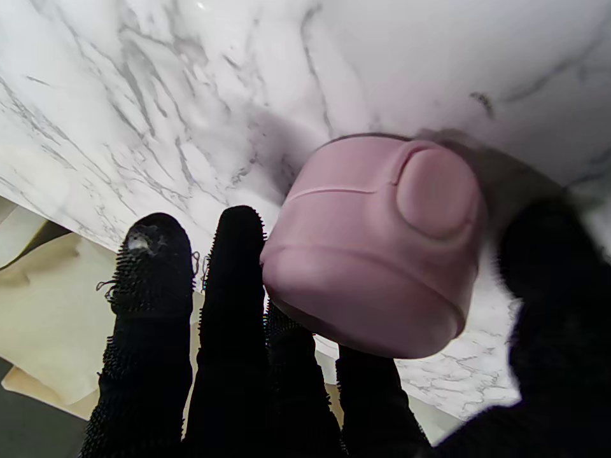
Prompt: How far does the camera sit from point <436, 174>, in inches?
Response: approximately 3.4 inches

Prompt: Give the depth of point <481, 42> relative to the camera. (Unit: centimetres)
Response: approximately 7.1 centimetres

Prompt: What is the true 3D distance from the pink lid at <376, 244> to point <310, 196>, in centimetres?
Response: approximately 2.4 centimetres

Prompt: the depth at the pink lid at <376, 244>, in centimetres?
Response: approximately 7.9 centimetres

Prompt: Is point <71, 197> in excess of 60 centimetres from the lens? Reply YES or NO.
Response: NO

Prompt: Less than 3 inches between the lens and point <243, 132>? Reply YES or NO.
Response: NO

